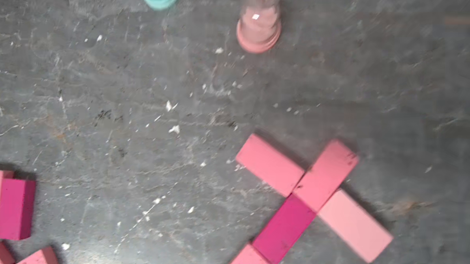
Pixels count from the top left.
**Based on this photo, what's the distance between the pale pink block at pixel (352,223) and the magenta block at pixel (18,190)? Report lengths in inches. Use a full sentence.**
The direct distance between the pale pink block at pixel (352,223) and the magenta block at pixel (18,190) works out to 13.1 inches.

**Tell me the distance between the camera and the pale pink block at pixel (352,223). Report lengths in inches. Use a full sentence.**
The depth of the pale pink block at pixel (352,223) is 9.1 inches.

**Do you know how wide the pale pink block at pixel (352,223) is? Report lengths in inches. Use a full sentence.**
A gripper closing on the pale pink block at pixel (352,223) needs an opening of about 1.2 inches.

